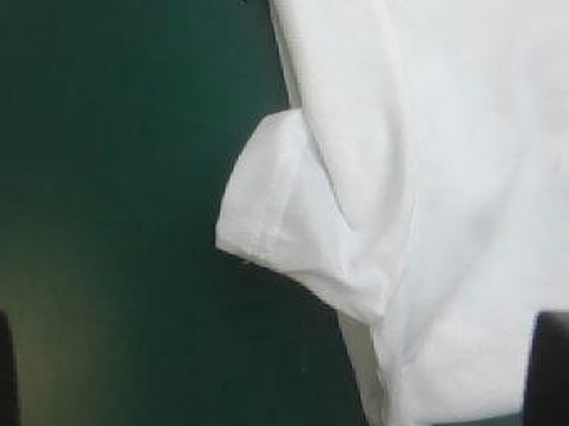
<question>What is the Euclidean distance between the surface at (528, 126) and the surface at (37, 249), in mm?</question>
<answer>187 mm.</answer>
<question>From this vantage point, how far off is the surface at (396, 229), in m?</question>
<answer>0.269 m.</answer>
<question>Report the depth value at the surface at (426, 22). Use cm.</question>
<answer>30.2 cm.</answer>
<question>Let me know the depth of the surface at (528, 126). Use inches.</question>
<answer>11.7 in.</answer>
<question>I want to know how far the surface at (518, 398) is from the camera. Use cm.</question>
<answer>29.2 cm.</answer>
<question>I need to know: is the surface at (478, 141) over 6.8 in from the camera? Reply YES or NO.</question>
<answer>YES.</answer>
